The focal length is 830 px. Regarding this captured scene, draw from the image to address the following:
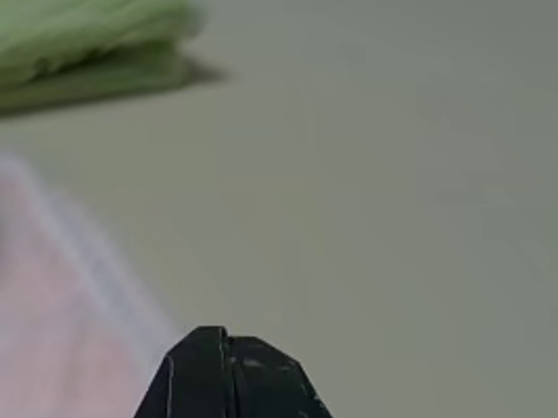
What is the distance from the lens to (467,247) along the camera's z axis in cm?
34.3

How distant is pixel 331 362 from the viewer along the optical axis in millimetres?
268

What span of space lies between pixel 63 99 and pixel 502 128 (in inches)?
9.41

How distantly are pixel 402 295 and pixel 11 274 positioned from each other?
143 mm

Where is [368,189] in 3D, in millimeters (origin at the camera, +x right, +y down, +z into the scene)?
(39, -8, 384)

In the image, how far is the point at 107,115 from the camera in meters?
0.447

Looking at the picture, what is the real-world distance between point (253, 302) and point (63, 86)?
0.226m

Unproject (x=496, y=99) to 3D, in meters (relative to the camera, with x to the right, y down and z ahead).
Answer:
(0.120, -0.061, 0.497)

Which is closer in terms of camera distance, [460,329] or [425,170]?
[460,329]

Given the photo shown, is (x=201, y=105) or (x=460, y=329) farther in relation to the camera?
(x=201, y=105)

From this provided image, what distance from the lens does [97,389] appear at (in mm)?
232

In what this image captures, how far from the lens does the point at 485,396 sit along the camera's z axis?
10.27 inches

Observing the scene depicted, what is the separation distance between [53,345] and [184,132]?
0.199 m

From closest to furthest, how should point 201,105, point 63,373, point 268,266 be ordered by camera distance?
point 63,373
point 268,266
point 201,105

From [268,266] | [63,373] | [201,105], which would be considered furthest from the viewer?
[201,105]

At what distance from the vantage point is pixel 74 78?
1.524 ft

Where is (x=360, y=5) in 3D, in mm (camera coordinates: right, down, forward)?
(60, -156, 670)

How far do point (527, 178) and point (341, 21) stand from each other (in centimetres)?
26.2

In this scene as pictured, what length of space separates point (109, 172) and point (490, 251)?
171 mm

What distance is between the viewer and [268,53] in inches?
21.86

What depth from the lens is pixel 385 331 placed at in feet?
0.937

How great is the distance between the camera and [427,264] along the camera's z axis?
0.328 meters
